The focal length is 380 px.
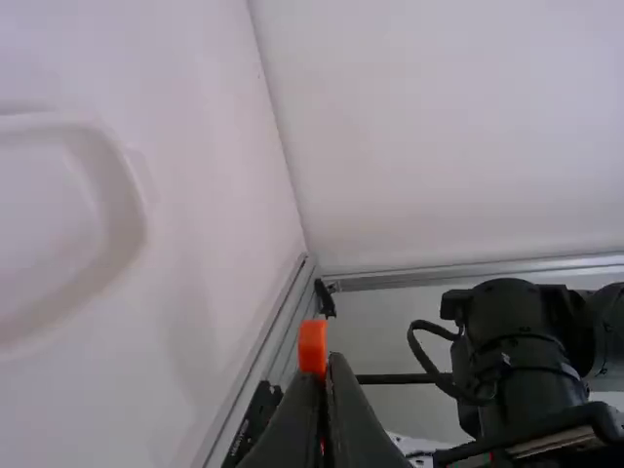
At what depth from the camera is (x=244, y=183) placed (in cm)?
67.4

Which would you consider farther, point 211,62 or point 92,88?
point 211,62

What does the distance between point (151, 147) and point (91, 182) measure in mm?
112

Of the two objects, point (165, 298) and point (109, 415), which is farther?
point (165, 298)

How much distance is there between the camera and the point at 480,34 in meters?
0.732

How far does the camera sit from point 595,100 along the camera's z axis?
2.441 feet

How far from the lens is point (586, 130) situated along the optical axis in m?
0.767

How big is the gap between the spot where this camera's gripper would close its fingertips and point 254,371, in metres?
0.532

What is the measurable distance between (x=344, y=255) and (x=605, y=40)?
26.84 inches

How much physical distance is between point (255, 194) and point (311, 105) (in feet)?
0.872

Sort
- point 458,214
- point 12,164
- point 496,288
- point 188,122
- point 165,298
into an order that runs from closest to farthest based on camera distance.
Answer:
1. point 496,288
2. point 12,164
3. point 165,298
4. point 188,122
5. point 458,214

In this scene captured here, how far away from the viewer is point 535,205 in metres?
0.845

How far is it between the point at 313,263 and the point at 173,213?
477mm

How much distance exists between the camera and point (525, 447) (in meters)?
0.179

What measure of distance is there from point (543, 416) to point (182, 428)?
0.395 m

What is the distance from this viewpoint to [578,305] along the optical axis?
0.248m

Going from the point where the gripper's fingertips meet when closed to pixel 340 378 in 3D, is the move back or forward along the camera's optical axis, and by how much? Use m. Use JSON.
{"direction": "back", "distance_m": 0.017}

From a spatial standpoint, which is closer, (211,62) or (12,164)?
(12,164)

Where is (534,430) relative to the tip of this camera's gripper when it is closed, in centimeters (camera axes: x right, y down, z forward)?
(10.0, 5.6, 8.1)

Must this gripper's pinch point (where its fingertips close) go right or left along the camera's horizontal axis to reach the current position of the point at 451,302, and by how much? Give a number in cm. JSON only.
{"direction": "right", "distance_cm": 9.5}

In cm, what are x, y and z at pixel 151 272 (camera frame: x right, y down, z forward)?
(-18.8, 3.9, 42.2)

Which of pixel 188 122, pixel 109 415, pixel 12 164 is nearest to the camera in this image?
pixel 12 164

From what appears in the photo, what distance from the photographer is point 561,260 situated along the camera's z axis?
851 mm

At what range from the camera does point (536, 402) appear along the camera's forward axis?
0.198m

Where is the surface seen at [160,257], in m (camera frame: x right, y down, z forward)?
(-0.184, 0.023, 0.437)

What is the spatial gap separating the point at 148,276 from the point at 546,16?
2.663ft

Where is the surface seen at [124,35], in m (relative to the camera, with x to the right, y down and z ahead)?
(-0.218, -0.224, 0.418)
